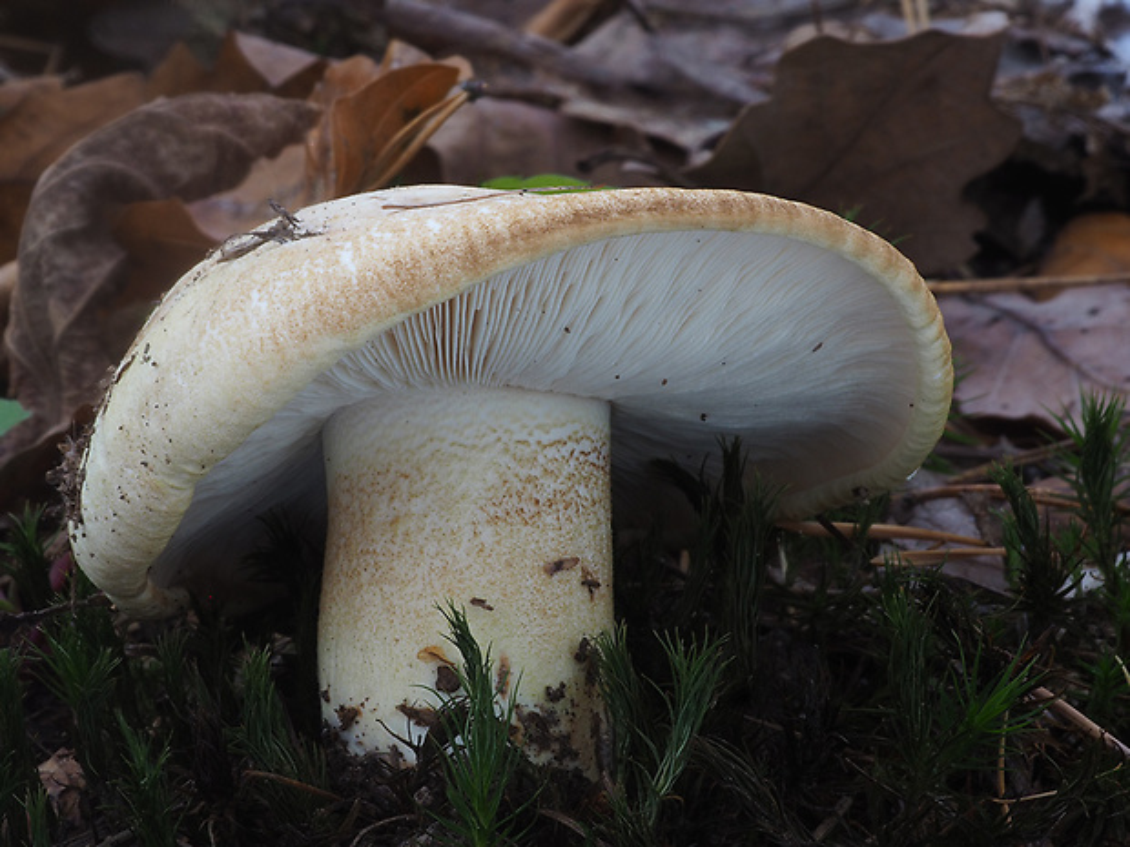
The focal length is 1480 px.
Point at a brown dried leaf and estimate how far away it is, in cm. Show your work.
Location: (879, 137)
Opposite edges: (726, 137), (1017, 137)
Apparent size = 1017 - 726 = 291 px
Real size ≈ 5.7 cm
Depth = focal length × real size / apparent size = 1480 × 5.7 / 291 = 29.0 cm
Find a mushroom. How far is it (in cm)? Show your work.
Location: (493, 419)
Opposite edges: (77, 514), (937, 317)
Apparent size = √((937 - 77)² + (514 - 317)²) = 882 px
Real size ≈ 11.4 cm
Depth = focal length × real size / apparent size = 1480 × 11.4 / 882 = 19.1 cm
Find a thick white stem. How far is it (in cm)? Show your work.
Location: (472, 552)
Opposite edges: (410, 760), (480, 388)
Apparent size = √((480 - 410)² + (760 - 388)²) = 379 px
Real size ≈ 5.0 cm
Depth = focal length × real size / apparent size = 1480 × 5.0 / 379 = 19.5 cm
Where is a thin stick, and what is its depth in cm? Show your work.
Location: (881, 532)
Opposite edges: (777, 525), (986, 543)
Apparent size = √((986 - 777)² + (543 - 525)²) = 210 px
Real size ≈ 3.2 cm
Depth = focal length × real size / apparent size = 1480 × 3.2 / 210 = 22.6 cm
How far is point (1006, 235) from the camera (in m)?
0.33
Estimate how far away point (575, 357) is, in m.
0.19
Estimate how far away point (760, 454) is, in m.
0.24
